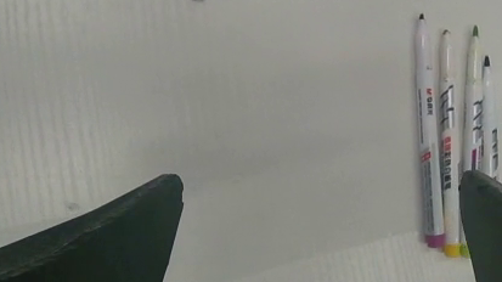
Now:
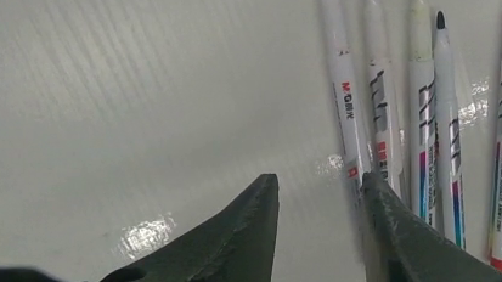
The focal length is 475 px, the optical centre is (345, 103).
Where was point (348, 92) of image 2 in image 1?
[430, 96]
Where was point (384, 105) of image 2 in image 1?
[452, 109]
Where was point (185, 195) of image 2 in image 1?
[306, 156]
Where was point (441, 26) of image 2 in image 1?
[487, 65]
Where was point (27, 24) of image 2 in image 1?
[232, 12]
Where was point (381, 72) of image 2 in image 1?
[451, 86]
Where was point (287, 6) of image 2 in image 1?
[395, 34]
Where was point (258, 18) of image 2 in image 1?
[376, 38]
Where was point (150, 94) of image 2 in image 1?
[298, 74]
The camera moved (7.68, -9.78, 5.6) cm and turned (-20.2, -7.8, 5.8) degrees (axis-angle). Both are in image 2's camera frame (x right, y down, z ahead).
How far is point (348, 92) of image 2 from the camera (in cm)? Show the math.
Match in image 1: (430, 96)
Lens distortion: small
Without the rotation = (430, 96) rotated by (20.2, 7.8, -5.8) degrees = (498, -97)
Disparity in y = -97 - 92 = -189 px
Pixels from centre = -97 - 103 = -200 px
Depth = (focal length * move down - pixels from centre * move ahead) / disparity = (475 * (-9.78) - (-200) * 5.6) / (-189) = (-4645.5 - (-1120)) / (-189) = -3525.5 / (-189) = 18.7 cm
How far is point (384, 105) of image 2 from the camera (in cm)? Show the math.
Match in image 1: (452, 109)
Lens distortion: small
Without the rotation = (452, 109) rotated by (20.2, 7.8, -5.8) degrees = (524, -85)
Disparity in y = -85 - 105 = -190 px
Pixels from centre = -85 - 103 = -188 px
Depth = (focal length * move down - pixels from centre * move ahead) / disparity = (475 * (-9.78) - (-188) * 5.6) / (-190) = (-4645.5 - (-1052.8)) / (-190) = -3592.7 / (-190) = 18.9 cm
